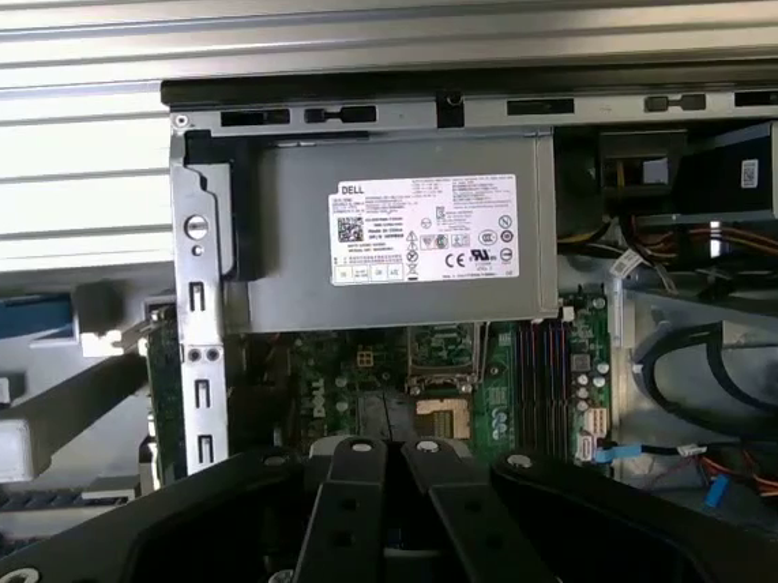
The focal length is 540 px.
teleop here, will the label at x=436, y=228 fit between the pads at 3 cm open? (yes/no)
=> No.
The label at x=436, y=228, length end to end, in cm? Leave out the unit.
=> 7.7
Estimate the camera's range to the label at x=436, y=228. In cm, please. Leave out the unit.
=> 22.3
